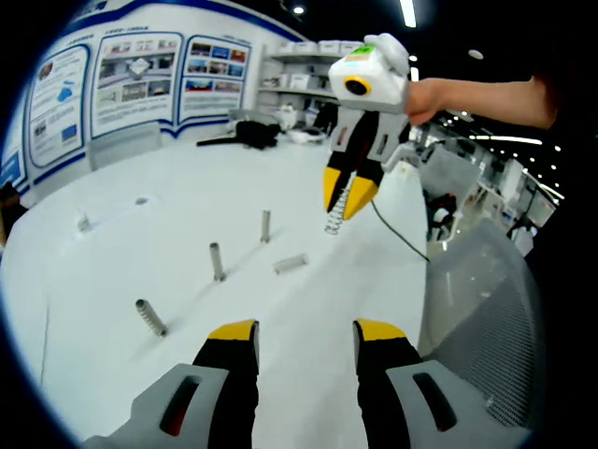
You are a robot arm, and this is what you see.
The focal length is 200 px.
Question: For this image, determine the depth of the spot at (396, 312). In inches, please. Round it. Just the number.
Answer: 9

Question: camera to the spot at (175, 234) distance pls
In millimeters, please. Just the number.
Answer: 295

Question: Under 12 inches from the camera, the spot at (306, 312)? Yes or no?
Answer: Yes

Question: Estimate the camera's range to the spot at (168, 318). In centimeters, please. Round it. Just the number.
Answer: 17

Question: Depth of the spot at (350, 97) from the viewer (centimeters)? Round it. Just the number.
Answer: 17

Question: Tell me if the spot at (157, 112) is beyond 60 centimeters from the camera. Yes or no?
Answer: Yes

